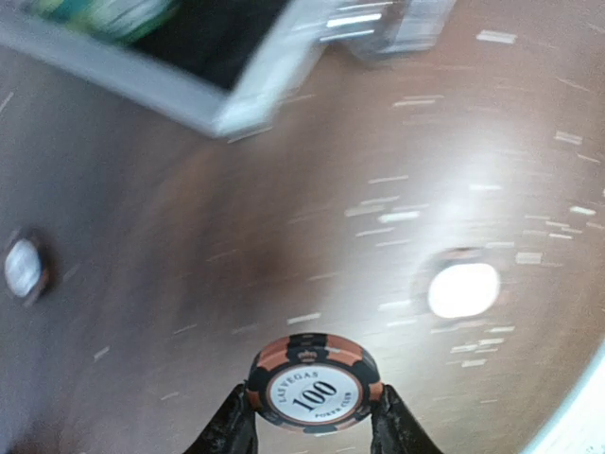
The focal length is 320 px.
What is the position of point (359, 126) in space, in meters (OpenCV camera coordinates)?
(0.020, -0.046, 0.126)

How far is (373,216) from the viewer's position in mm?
132

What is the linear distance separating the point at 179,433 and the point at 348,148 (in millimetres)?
181

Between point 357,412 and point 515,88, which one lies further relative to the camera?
point 515,88

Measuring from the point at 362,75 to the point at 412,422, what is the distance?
12.6cm

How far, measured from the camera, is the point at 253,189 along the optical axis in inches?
5.11

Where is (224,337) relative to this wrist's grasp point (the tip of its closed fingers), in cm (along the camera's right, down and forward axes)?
(-4.2, -0.6, 4.8)

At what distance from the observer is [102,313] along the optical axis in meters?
0.139

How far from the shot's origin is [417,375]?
14.7 centimetres

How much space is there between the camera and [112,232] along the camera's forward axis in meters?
0.132

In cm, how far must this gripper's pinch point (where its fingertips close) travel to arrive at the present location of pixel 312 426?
0.9

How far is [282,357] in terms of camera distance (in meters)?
0.078

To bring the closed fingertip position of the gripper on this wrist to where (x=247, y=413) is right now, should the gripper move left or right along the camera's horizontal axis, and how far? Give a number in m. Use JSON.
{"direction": "left", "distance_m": 0.018}

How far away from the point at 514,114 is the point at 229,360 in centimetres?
18.3

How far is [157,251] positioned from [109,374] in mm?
87

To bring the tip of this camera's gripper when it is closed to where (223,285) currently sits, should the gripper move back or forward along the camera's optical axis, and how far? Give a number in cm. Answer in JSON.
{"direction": "forward", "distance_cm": 4.4}

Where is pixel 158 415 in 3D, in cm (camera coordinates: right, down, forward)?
(-8.9, 10.4, 15.1)

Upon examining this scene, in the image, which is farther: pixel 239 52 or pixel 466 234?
pixel 466 234

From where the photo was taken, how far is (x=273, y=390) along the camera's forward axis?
8.1 centimetres

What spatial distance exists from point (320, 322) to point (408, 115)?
99 mm

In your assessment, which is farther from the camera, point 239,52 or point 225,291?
point 225,291

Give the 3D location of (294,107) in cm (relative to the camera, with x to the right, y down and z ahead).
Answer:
(-0.7, -5.3, 12.4)

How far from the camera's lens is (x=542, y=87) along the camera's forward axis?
0.398 ft

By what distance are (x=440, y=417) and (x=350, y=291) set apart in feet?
0.326

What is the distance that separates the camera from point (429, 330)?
0.142m
